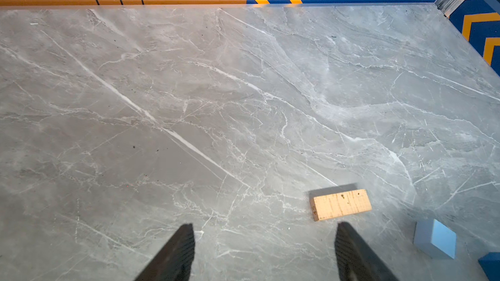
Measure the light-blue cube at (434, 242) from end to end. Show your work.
Real span ~ 4.4 cm
Edge pixels: (433, 258), (437, 220)
Span in pixels = sqrt((437 - 433)**2 + (258 - 220)**2) = 38 px
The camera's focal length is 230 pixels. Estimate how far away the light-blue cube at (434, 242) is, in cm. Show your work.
Depth = focal length * real span / span in pixels = 230 * 4.4 / 38 = 26.6 cm
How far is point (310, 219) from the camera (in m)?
0.279
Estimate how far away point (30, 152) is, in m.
0.255
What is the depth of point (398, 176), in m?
0.333
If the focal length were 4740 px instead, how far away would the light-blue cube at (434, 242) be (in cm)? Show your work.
Depth = focal length * real span / span in pixels = 4740 * 4.4 / 38 = 548.8 cm
